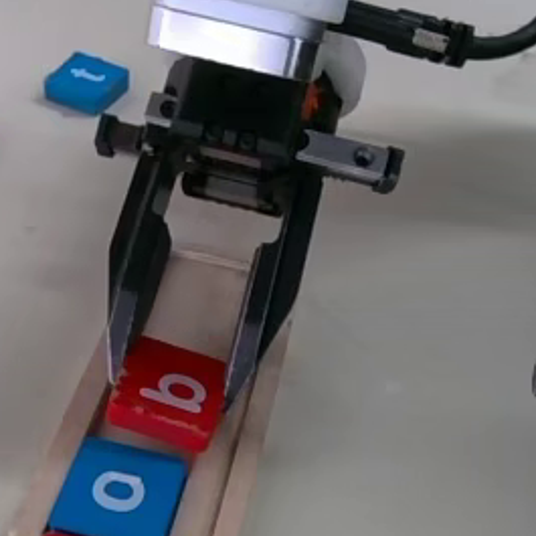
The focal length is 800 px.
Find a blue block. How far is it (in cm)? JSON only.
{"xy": [122, 490], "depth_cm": 21.2}
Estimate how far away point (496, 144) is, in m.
0.36
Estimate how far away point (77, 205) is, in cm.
30.8
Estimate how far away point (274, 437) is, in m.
0.23
